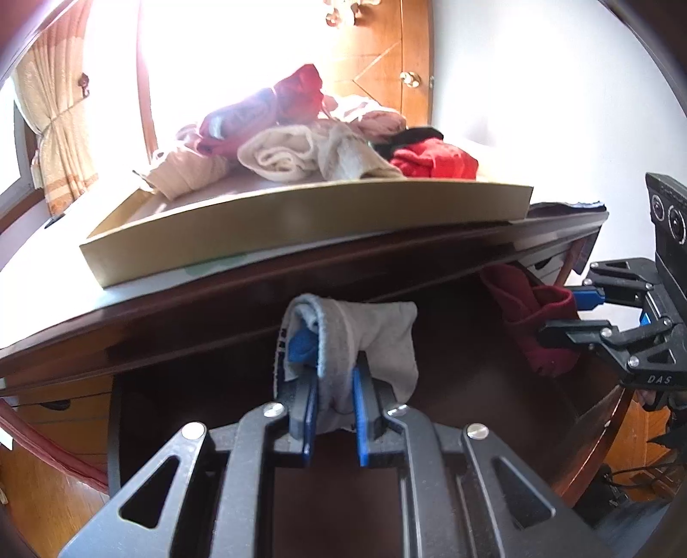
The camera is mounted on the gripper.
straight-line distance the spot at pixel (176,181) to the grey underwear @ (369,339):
21.8 cm
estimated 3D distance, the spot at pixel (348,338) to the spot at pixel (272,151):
17.4 cm
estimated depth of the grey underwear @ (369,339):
12.3 cm
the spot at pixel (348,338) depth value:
11.5 cm
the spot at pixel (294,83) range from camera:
17.7 cm
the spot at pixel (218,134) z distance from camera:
17.6 cm
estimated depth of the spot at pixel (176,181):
19.4 cm
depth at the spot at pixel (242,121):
17.7 cm
